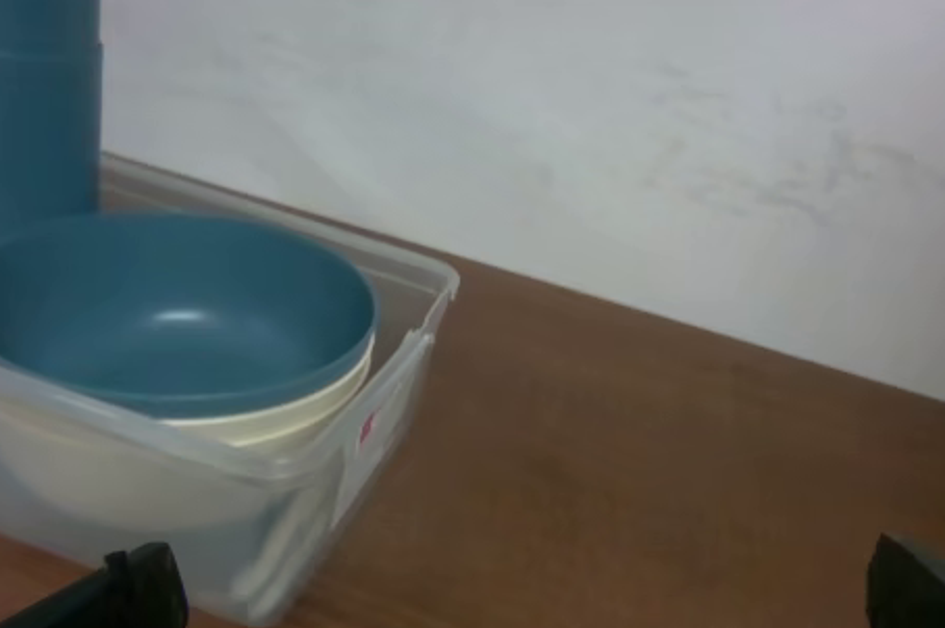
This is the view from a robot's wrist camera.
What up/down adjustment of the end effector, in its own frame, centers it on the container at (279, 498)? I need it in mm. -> Down: 74 mm.
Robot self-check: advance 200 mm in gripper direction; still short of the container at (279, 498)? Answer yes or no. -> No.
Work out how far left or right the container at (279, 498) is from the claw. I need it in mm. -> Left: 78 mm.
